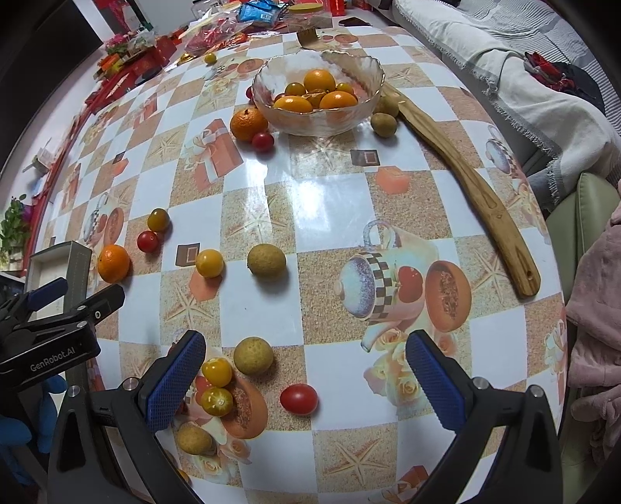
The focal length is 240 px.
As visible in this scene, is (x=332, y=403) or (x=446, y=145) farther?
(x=446, y=145)

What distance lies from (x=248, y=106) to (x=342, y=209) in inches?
6.99

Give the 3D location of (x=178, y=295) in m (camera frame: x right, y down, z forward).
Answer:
(-0.106, 0.026, 0.180)

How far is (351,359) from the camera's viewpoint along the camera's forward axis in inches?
5.95

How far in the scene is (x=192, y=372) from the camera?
0.091 metres

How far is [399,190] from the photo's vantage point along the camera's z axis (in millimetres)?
179

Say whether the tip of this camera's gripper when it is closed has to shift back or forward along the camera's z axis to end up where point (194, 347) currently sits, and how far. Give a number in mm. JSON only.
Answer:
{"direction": "back", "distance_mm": 34}

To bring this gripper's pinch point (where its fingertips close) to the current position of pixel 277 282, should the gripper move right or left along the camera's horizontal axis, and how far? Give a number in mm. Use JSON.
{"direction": "left", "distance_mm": 21}

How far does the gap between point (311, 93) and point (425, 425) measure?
0.303 metres

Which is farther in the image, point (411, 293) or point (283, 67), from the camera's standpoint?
point (283, 67)

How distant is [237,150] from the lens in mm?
210

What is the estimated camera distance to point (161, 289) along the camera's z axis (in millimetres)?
184

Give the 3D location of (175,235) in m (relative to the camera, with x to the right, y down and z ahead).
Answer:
(-0.119, -0.026, 0.195)

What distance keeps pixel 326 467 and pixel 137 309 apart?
8.33 inches

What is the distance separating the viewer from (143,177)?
0.225m

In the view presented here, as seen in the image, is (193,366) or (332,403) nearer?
(193,366)

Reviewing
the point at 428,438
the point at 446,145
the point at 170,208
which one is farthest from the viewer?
the point at 170,208

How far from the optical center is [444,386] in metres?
0.068

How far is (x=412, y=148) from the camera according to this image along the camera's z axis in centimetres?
18.9

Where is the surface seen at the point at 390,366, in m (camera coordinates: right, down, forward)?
(0.059, 0.070, 0.146)

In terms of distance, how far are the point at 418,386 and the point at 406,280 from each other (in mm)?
78

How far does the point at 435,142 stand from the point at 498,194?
7.7cm

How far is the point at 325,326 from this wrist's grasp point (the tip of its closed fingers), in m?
0.033

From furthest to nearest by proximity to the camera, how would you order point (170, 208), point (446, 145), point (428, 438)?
point (170, 208) > point (446, 145) > point (428, 438)

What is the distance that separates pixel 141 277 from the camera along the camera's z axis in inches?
7.48

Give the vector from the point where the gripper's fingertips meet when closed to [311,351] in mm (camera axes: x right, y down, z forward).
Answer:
(3, 23, 27)

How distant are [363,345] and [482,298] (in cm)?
10.2
